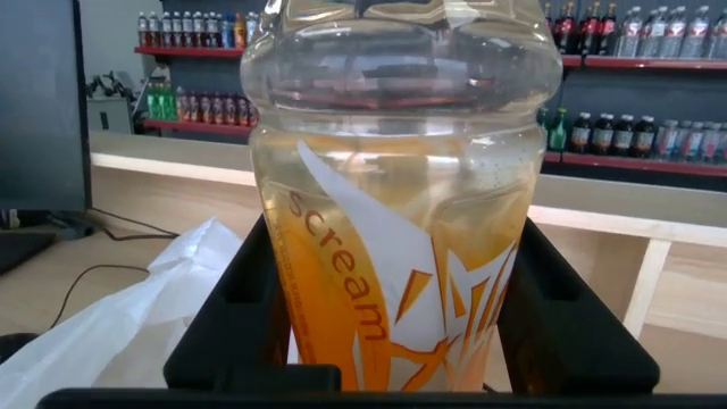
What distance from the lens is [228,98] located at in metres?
2.06

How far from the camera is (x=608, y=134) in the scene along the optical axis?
5.517 feet

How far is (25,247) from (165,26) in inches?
72.17

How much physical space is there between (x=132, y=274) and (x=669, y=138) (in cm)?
203.3

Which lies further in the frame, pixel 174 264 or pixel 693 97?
pixel 693 97

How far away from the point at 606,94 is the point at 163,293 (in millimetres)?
2105

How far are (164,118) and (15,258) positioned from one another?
69.61 inches

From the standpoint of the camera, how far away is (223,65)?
7.124 feet

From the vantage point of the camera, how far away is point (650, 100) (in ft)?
5.78

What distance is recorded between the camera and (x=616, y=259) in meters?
0.41

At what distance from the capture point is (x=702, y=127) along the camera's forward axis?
5.184 feet

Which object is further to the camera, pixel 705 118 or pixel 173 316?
pixel 705 118

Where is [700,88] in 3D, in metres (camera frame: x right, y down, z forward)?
(1.540, -0.548, 1.692)

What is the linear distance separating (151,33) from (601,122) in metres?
2.36

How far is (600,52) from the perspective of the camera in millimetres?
1631

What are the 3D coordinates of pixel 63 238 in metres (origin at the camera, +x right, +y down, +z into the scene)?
(-0.519, 0.053, 0.633)

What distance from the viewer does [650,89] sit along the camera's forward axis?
1.74m

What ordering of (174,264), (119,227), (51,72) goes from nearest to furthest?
(174,264)
(51,72)
(119,227)

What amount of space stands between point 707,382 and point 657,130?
174.4 centimetres

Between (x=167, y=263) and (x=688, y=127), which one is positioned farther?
(x=688, y=127)

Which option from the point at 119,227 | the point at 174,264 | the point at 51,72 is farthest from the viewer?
the point at 119,227

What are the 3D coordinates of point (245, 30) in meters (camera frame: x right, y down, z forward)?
(-0.623, -0.934, 1.941)

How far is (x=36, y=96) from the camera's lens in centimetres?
44.7
